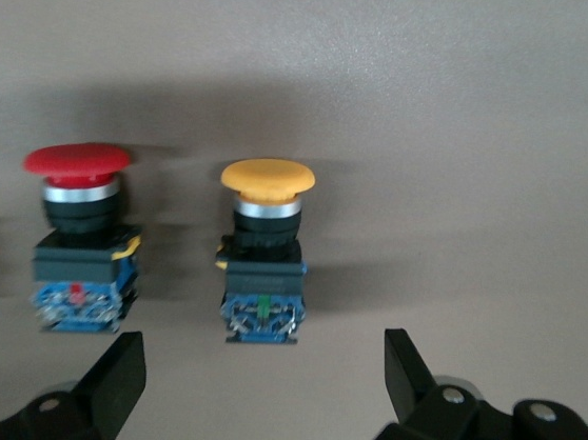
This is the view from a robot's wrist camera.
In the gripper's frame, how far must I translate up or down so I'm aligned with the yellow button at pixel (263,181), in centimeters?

6.2 centimeters up

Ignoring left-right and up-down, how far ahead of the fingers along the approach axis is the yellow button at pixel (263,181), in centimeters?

Roughly 1.1 centimeters

